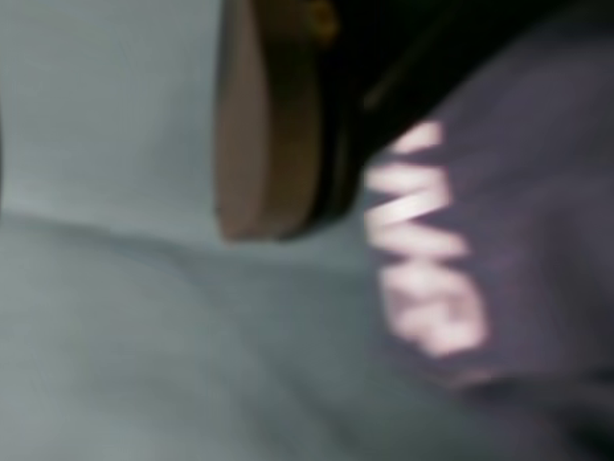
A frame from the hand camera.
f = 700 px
Looking at the spot at pixel <36, 57> and the spot at pixel <105, 387>, the one further back is the spot at pixel <105, 387>.
Seen from the camera, the spot at pixel <132, 251> lies at a depth of 25 cm.
Measured from the camera, the spot at pixel <192, 174> is 24 cm away.
The distance of the spot at pixel <132, 251> from the spot at pixel <109, 146> is about 4 cm.
The spot at pixel <109, 146> has a depth from the camera of 24 cm.
distance from the spot at pixel <36, 57> to the spot at pixel <105, 387> is roughly 13 cm
